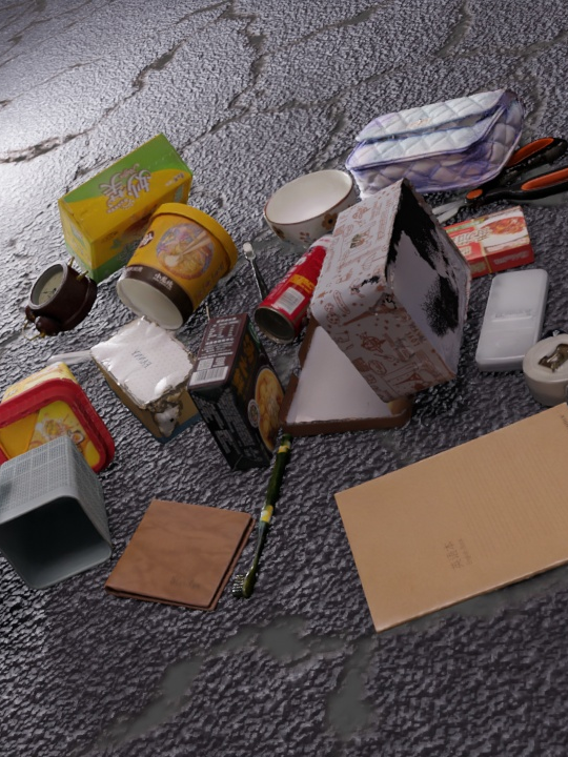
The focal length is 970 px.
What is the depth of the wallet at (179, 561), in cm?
86.3
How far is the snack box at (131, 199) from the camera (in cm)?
124.8
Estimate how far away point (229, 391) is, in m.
0.907
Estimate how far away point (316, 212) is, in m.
1.139
